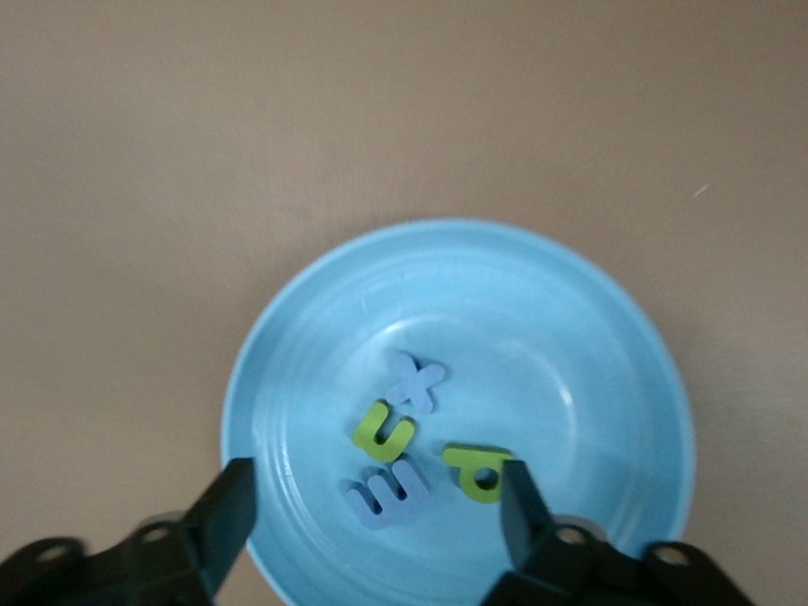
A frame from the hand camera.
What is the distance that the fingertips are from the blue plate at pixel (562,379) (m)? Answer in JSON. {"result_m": 0.102}
